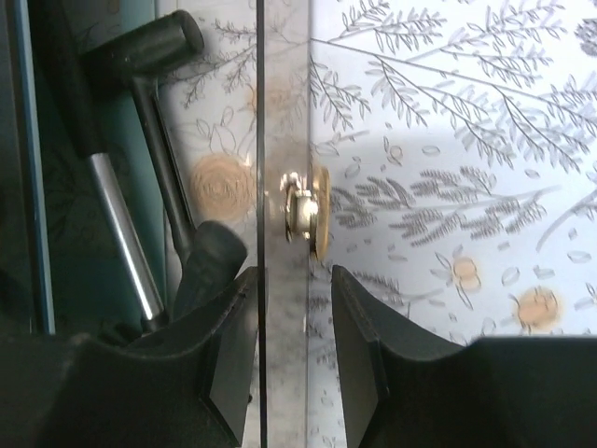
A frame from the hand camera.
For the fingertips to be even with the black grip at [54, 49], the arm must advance 0.098 meters.
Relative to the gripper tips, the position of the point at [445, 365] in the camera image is lower.
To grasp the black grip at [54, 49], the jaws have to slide left.
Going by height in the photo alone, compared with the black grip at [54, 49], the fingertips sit lower.
